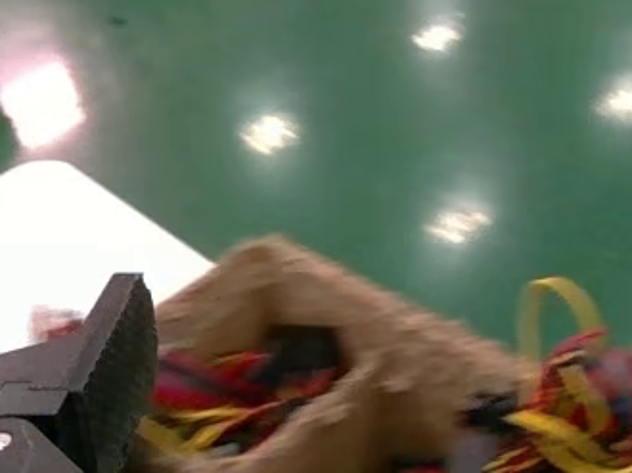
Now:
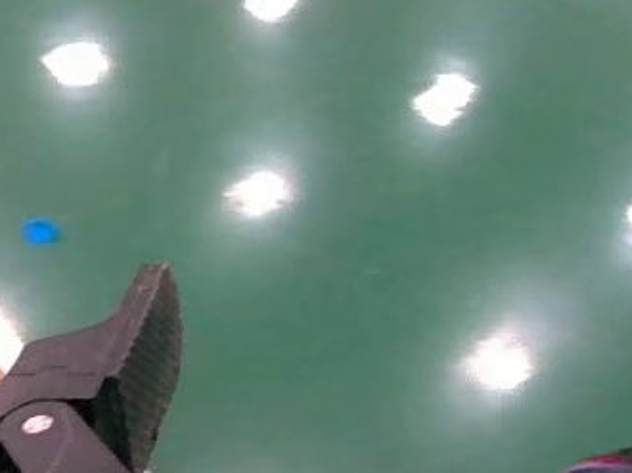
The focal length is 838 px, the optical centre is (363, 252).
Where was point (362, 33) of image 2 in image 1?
[542, 34]
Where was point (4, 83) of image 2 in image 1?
[219, 146]
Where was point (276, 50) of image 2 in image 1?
[461, 67]
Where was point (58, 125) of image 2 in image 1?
[266, 176]
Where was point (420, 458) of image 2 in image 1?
out of view
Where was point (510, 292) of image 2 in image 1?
out of view
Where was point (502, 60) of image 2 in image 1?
out of view
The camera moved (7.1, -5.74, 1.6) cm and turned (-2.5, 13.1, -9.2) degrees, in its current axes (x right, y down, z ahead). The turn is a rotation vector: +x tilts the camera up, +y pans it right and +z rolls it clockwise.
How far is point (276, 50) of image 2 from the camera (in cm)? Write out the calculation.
In image 1: (461, 67)
Lens distortion: small
With the camera's turn undone = (461, 67) rotated by (2.5, -13.1, 9.2) degrees = (301, 32)
Disparity in x = 301 - 276 = 25 px
Pixels from centre = 301 - 363 = -62 px
Depth = (focal length * move right - pixels from centre * move ahead) / disparity = (838 * 7.1 - (-62) * 1.6) / 25 = (5949.8 - (-99.2)) / 25 = 6049 / 25 = 242.0 cm
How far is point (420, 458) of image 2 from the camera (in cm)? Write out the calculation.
In image 1: out of view, so can't triangulate
Depth by eye ~ 148.4 cm
